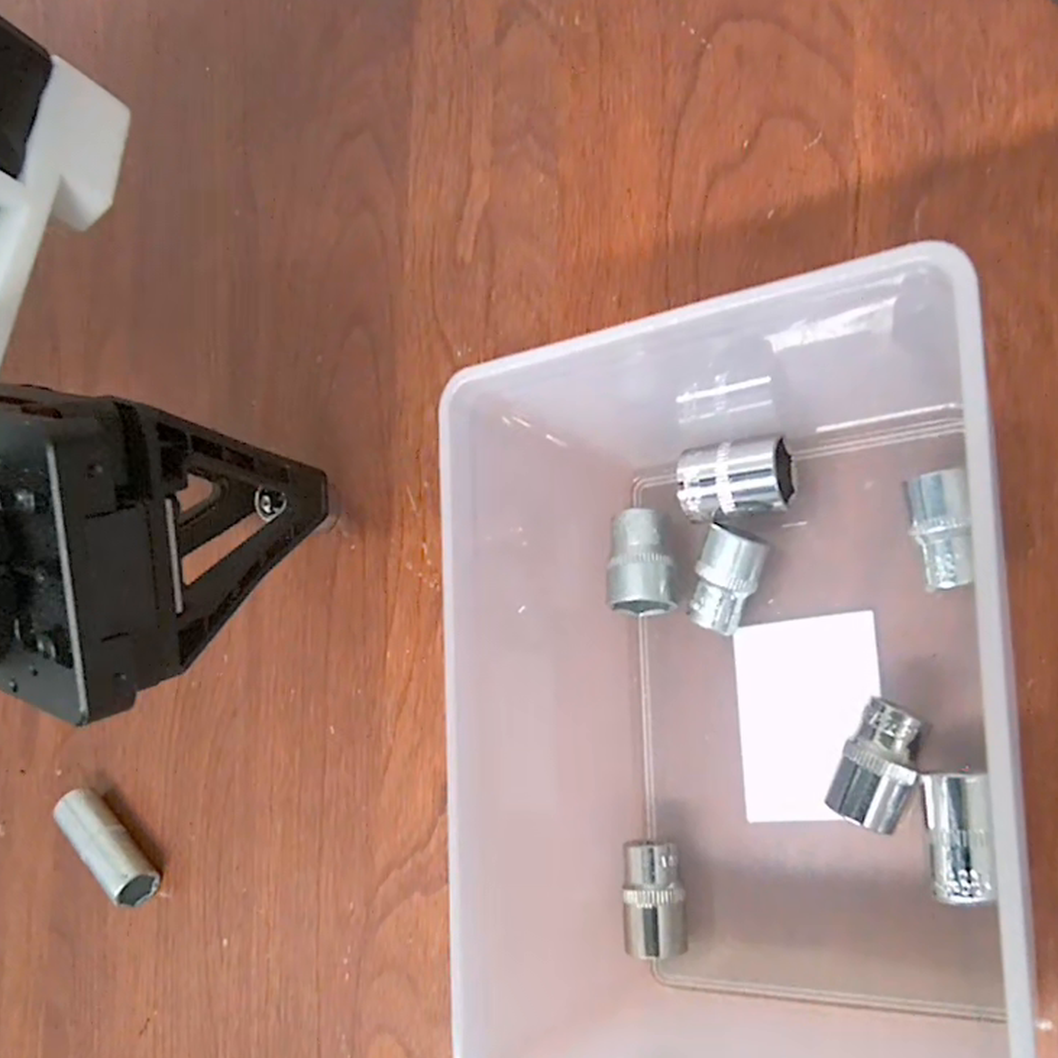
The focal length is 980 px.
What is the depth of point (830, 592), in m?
0.236
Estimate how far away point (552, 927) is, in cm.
22.1
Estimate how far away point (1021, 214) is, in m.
0.220
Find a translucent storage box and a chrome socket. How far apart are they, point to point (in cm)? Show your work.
Translucent storage box: at (835, 1012), depth ≈ 22.7 cm
Chrome socket: at (873, 782), depth ≈ 21.4 cm
Gap in the image plane ≈ 5.2 cm
Depth gap = 22.7 - 21.4 = 1.3 cm
Straight-line distance = √(gap in the image plane² + depth gap²) = √(5.2² + 1.3²) = 5.4 cm
